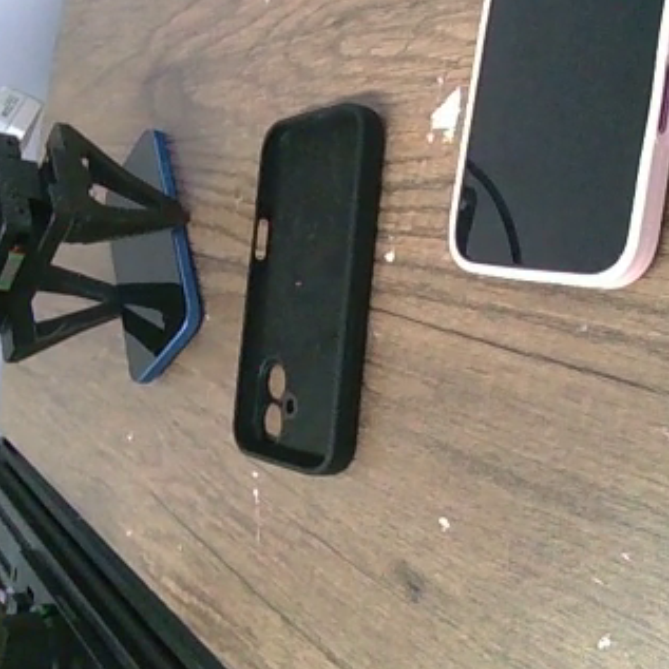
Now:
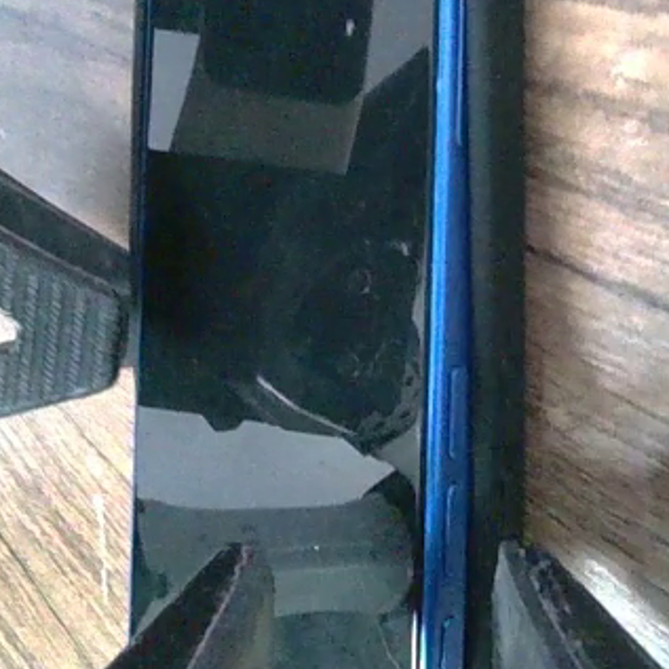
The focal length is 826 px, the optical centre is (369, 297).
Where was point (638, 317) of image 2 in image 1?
[453, 339]
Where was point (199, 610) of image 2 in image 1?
on the gripper
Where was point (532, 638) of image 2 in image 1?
on the gripper
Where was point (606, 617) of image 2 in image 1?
on the gripper
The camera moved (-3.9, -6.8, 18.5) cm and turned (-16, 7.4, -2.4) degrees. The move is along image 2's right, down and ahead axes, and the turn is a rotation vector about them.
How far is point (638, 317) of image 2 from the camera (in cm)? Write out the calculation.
In image 1: (453, 339)
Lens distortion: small
With the camera's turn undone = (453, 339) rotated by (16, -7.4, 2.4) degrees = (349, 106)
Disparity in x = 349 - 638 = -289 px
Pixels from centre = 349 - 369 = -20 px
Depth = (focal length * move right - pixels from centre * move ahead) / disparity = (826 * (-3.9) - (-20) * 18.5) / (-289) = (-3221.4 - (-370)) / (-289) = -2851.4 / (-289) = 9.9 cm
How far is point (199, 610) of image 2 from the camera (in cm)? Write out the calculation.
In image 1: it moves with the camera, so can't triangulate
Depth by eye: about 7.3 cm
